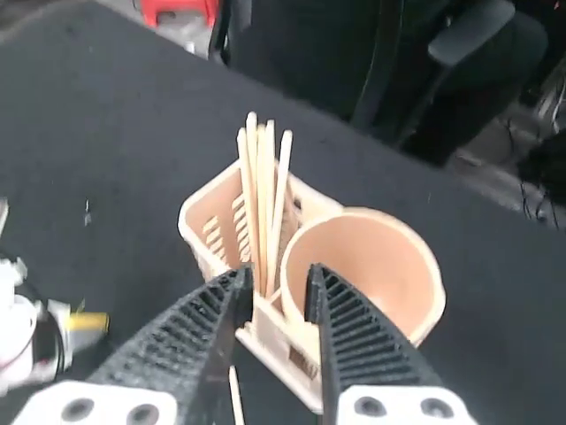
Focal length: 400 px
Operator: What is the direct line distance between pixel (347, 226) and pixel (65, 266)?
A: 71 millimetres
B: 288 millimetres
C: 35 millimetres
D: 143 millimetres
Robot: B
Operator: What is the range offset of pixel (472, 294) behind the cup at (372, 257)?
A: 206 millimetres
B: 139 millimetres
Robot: B
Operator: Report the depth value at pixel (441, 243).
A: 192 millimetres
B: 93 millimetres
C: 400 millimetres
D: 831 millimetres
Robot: C
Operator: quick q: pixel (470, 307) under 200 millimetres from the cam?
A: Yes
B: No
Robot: B
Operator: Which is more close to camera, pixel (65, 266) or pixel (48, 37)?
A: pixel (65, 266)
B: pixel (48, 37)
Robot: A
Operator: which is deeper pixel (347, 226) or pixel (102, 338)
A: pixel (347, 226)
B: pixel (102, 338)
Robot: B
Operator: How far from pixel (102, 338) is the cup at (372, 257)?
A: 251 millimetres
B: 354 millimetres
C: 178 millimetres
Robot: A
